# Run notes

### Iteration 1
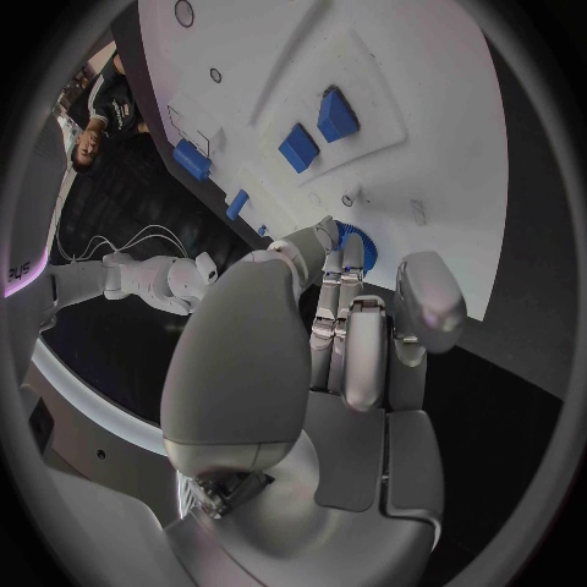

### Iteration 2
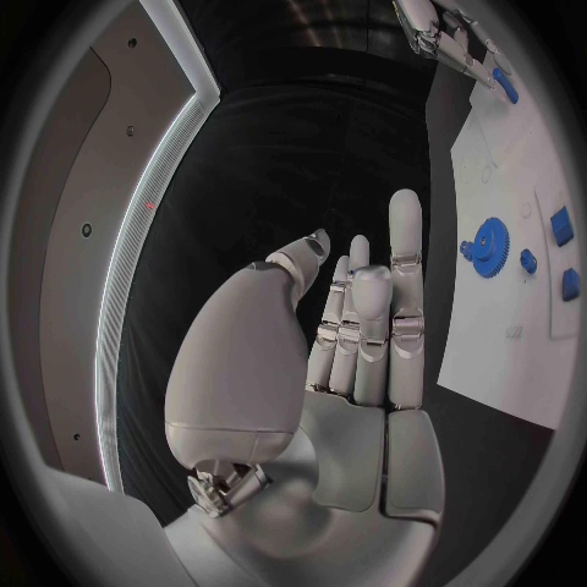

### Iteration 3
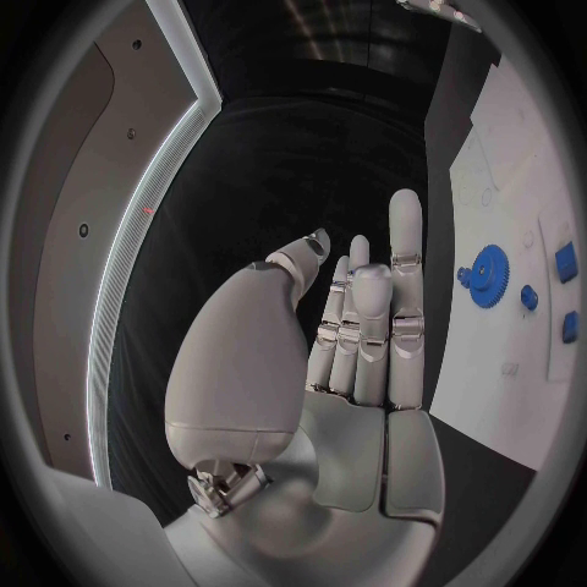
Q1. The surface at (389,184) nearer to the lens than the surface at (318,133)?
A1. yep

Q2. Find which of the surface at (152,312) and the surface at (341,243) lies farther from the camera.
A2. surface at (152,312)

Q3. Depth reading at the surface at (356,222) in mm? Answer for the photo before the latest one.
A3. 565

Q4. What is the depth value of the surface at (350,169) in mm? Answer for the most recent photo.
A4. 619

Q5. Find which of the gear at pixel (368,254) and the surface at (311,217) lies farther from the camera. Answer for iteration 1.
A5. surface at (311,217)

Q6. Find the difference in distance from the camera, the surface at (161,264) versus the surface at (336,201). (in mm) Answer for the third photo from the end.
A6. 188

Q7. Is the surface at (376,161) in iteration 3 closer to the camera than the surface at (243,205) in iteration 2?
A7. yep

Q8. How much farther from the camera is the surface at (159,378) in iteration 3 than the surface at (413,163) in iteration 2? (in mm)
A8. 154

